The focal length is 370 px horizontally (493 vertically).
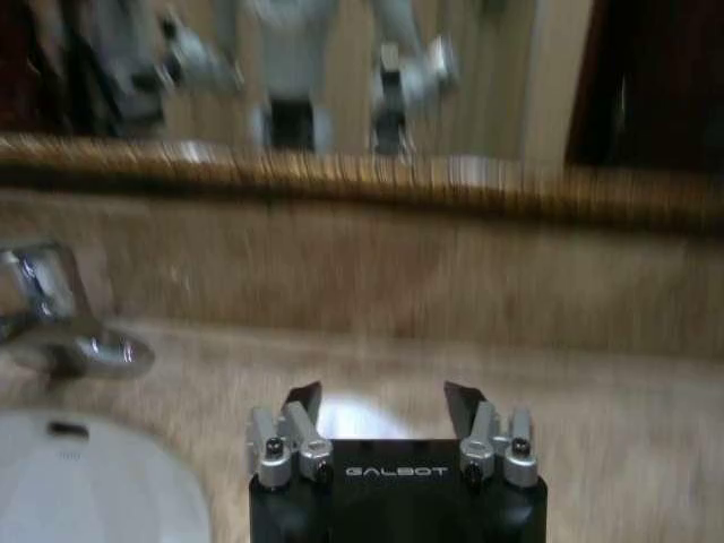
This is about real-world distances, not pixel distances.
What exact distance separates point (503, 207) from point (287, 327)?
263 millimetres

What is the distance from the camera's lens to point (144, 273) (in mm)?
431

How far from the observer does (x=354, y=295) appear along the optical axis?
419 millimetres

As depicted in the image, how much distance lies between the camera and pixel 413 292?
1.352ft

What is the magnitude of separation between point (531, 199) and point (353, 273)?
0.644 ft

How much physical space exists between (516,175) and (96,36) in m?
1.49

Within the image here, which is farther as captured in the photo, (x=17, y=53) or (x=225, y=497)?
(x=17, y=53)

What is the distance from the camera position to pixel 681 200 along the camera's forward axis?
0.36m

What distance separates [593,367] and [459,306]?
0.539 ft

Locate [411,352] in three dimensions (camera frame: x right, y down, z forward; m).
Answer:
(0.054, 0.064, 0.430)

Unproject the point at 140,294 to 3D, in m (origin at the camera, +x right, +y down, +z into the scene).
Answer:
(-0.272, 0.014, 0.438)

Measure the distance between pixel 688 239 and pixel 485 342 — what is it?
0.22 metres

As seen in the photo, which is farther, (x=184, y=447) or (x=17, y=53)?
(x=17, y=53)

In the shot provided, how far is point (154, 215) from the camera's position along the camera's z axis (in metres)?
0.41

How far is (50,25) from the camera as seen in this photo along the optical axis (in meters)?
1.25

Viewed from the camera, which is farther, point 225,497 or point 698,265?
point 698,265

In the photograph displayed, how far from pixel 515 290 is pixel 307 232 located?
0.23 meters

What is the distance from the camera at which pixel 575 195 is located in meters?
0.37

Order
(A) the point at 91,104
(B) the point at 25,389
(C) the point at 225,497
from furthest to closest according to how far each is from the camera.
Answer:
(A) the point at 91,104 → (B) the point at 25,389 → (C) the point at 225,497

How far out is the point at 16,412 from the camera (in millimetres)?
365

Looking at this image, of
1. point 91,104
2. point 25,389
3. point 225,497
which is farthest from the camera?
point 91,104

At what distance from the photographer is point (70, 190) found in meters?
0.41

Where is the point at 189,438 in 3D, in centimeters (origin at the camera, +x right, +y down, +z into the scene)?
(-16.2, 10.9, 33.3)
